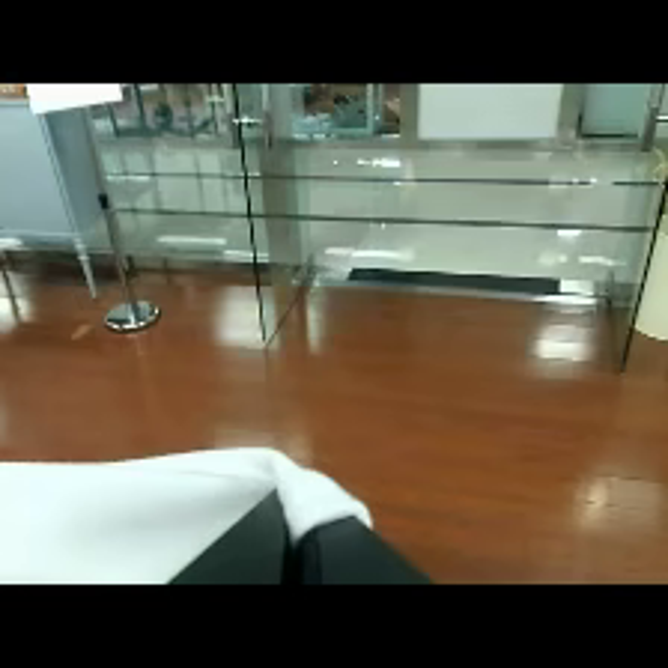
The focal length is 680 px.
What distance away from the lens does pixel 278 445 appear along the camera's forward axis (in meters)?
2.02

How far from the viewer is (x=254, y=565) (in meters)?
0.14

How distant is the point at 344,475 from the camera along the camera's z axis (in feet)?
6.14

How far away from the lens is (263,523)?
16.2cm

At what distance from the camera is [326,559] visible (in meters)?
0.15

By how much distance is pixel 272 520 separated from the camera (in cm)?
16.5

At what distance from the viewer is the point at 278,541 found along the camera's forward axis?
152mm
